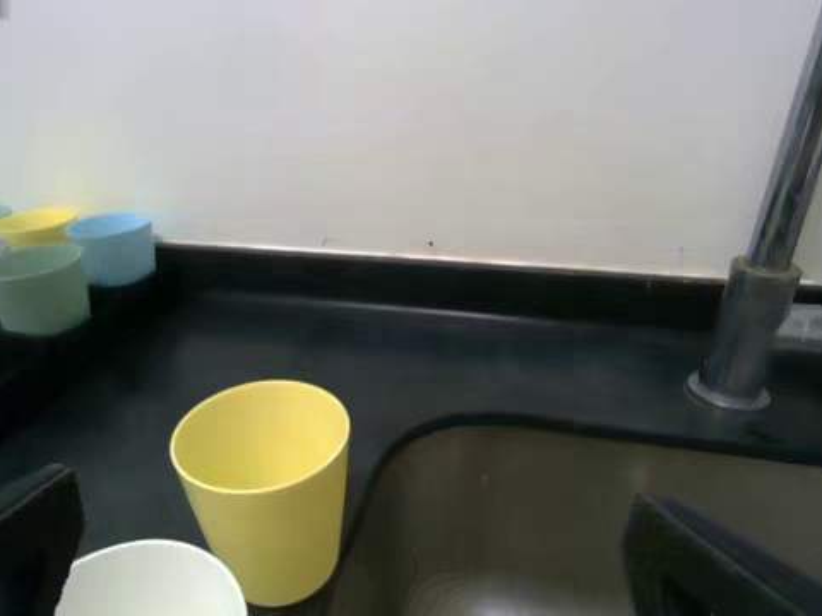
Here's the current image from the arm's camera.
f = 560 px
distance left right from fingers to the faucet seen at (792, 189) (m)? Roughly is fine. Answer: Right: 0.25 metres
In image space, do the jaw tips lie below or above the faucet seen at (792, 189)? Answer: Below
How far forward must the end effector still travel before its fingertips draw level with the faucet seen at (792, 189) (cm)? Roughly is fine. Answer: 27 centimetres
